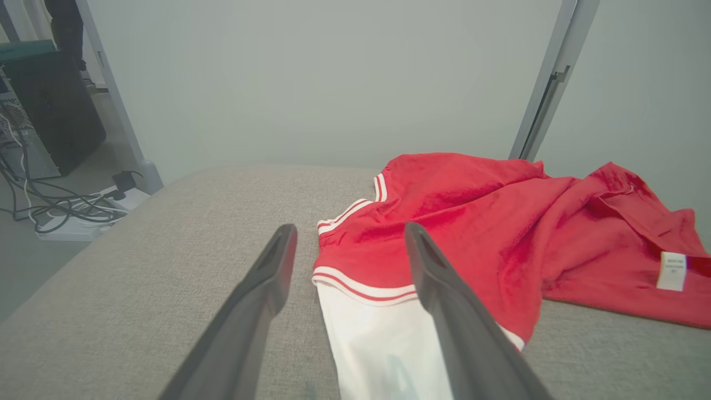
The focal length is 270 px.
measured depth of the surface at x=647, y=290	206 mm
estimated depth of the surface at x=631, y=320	199 mm
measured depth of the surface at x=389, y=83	595 mm
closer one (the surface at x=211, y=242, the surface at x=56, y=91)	the surface at x=211, y=242
